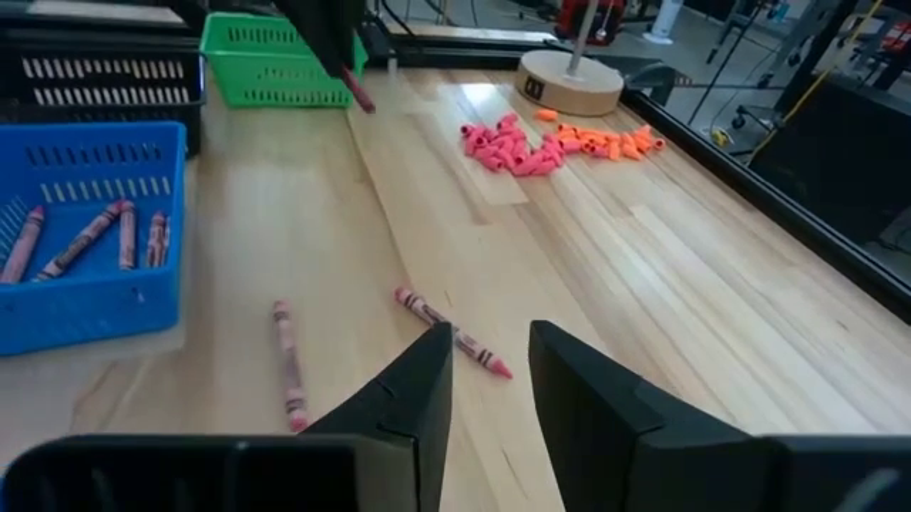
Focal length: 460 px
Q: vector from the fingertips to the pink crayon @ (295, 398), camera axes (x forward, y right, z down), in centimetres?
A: (13.3, -9.4, 5.5)
